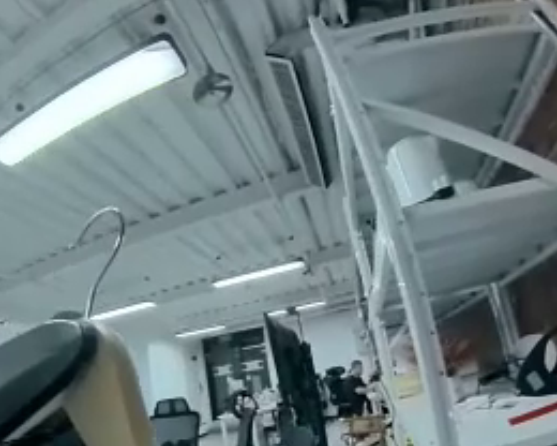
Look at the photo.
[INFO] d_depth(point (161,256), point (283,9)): 206 centimeters
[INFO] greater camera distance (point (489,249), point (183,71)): Point (183,71)
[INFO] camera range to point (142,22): 152 centimeters
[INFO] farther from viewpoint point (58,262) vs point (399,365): Point (58,262)
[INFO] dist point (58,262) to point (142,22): 284 centimeters
